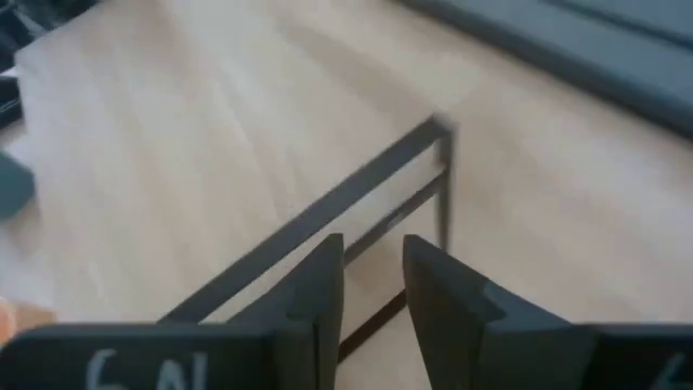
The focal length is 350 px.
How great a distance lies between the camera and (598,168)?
0.31 meters

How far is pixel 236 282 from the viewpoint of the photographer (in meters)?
0.13

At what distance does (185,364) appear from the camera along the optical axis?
3.7 cm

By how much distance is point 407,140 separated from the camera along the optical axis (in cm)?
13.6

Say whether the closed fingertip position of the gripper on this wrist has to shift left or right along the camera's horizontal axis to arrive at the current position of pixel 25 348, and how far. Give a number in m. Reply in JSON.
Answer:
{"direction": "left", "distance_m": 0.043}

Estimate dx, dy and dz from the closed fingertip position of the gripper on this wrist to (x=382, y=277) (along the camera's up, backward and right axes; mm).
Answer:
(-50, -190, 19)

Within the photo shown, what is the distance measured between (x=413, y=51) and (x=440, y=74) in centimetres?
5.5

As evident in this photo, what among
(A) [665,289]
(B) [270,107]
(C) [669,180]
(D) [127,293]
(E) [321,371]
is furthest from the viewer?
(C) [669,180]

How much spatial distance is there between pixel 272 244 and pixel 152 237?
0.09m

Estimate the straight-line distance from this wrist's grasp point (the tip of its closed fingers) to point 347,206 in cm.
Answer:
2.8

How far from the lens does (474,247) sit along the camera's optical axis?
0.29m

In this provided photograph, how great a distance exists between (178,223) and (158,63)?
15.5 centimetres

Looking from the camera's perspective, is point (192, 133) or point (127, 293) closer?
point (127, 293)

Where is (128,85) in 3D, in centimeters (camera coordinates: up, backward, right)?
(8.4, -26.5, -16.5)

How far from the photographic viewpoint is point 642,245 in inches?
10.56

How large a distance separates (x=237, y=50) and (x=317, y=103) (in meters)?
0.09

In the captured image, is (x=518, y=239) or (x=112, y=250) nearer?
(x=112, y=250)

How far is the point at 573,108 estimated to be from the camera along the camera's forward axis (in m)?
0.35

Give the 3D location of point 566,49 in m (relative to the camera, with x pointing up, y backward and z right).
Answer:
(0.156, -0.371, 0.233)

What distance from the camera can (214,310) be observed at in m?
0.12

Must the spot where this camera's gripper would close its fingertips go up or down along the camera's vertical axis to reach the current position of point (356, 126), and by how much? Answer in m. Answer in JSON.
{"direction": "up", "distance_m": 0.058}

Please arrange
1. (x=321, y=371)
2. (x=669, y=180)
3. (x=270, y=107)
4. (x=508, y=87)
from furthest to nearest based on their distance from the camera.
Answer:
(x=508, y=87) > (x=669, y=180) > (x=270, y=107) > (x=321, y=371)

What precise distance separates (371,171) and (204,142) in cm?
12.8

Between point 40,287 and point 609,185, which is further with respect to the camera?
point 40,287

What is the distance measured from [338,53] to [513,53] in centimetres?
21.3

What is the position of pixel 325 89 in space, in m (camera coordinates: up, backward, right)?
(0.066, -0.217, -0.013)

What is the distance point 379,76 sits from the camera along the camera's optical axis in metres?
0.43
